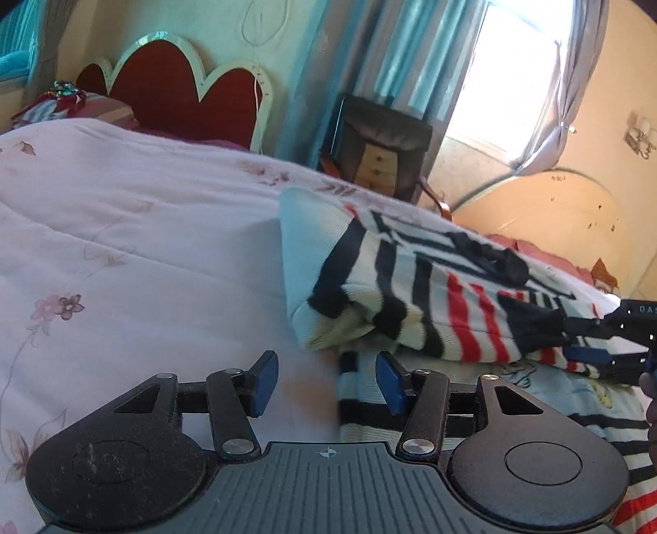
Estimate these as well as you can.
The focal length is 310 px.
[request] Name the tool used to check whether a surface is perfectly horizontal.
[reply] A spirit level
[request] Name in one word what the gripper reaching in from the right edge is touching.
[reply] Cloth
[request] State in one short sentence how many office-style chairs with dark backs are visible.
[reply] There is one dark-backed chair.
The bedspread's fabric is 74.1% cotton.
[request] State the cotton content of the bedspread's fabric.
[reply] 74.1% cotton
[request] Quick one: point (169, 180) or point (314, 71), which is farther out from the camera? Reply in plain English.
[reply] I'd go with point (314, 71).
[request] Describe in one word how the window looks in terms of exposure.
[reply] Overexposed
[request] For this image, determine the depth of the red heart-shaped headboard located at (184, 95). (in m) Roughly is fine. Reply in plain English.
[reply] About 1.3 m.
[request] Does the pink floral bedsheet located at (122, 246) sit beyond the 0.38 m mark from the camera?
[reply] no
[request] Is the separation between point (590, 240) and the camera under 3.1 m?
[reply] yes
